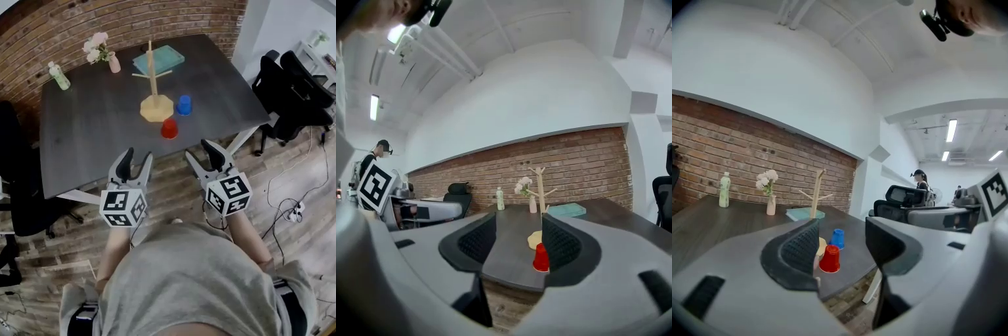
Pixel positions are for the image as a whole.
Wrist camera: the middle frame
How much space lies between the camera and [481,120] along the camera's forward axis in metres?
1.183

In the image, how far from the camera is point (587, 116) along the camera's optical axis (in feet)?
2.049

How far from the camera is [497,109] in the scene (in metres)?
1.077

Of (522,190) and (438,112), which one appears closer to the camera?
(522,190)

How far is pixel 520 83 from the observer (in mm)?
954

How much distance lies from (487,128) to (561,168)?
3.054 ft

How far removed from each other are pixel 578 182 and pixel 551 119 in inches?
25.49

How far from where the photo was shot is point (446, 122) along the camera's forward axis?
5.325 ft

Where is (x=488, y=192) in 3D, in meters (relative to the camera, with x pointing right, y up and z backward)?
(-0.197, -0.310, -1.233)

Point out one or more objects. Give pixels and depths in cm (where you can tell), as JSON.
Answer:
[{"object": "tree", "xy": [539, 190], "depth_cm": 39.5}, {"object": "red cup", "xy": [541, 259]}]

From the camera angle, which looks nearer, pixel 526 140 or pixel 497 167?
pixel 526 140

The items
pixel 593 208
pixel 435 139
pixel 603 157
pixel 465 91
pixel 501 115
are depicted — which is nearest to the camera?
pixel 593 208

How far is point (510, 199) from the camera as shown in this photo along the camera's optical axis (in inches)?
42.65

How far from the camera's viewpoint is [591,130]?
0.710 meters

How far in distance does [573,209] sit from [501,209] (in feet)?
2.083

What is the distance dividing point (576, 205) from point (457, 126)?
70.00 inches

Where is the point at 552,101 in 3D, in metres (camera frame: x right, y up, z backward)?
(0.459, 0.659, -0.781)

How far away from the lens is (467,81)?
4.883ft
